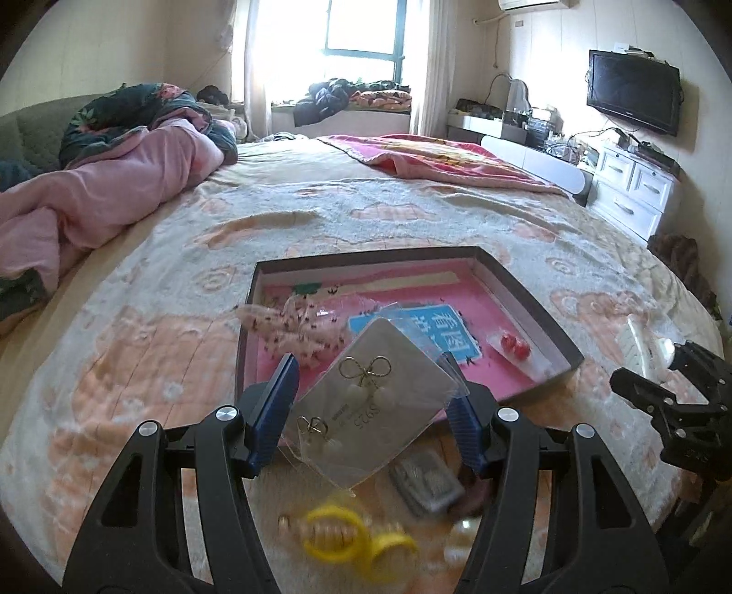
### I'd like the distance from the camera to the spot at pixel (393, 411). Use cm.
9.3 cm

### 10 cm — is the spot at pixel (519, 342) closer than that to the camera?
No

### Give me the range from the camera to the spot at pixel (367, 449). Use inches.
3.8 in

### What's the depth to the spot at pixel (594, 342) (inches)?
10.8 in

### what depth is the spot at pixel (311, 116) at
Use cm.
228.4 cm

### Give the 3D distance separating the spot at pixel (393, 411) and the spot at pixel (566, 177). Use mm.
2000 mm

